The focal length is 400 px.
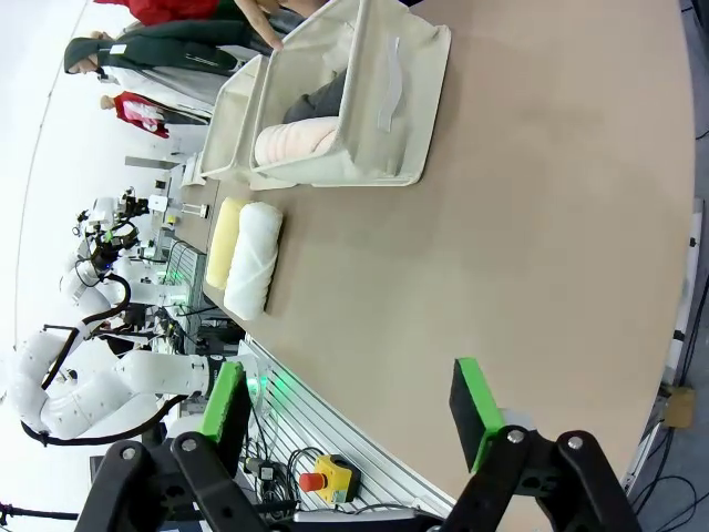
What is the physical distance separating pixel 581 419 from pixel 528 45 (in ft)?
1.171

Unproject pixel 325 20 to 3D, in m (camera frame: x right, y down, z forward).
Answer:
(-0.042, -0.351, 0.479)

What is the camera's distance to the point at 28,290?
11.719 feet

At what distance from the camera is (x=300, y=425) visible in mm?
902

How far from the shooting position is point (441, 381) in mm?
392

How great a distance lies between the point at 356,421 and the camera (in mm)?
495

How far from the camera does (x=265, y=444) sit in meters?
1.056

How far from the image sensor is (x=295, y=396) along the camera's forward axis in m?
0.940

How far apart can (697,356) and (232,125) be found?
138.6 cm

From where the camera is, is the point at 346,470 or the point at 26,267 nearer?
the point at 346,470

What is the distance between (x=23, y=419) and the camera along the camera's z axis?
2.329ft

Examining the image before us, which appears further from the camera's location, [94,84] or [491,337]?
[94,84]

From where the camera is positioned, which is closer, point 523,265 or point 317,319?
point 523,265

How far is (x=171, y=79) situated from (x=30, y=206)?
334.0 centimetres

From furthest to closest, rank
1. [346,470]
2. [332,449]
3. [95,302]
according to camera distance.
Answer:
[95,302] > [332,449] > [346,470]

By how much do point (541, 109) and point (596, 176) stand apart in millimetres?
92

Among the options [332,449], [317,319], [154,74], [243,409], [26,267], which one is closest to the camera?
[243,409]

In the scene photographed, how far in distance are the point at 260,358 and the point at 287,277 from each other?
0.503 m

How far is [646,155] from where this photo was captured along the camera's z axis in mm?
245

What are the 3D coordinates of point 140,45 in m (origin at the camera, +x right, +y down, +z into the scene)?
(-1.060, -1.120, 1.548)

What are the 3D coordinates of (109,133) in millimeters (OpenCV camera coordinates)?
(-3035, -1729, 4087)

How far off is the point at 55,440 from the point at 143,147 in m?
4.594

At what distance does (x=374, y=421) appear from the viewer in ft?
1.533
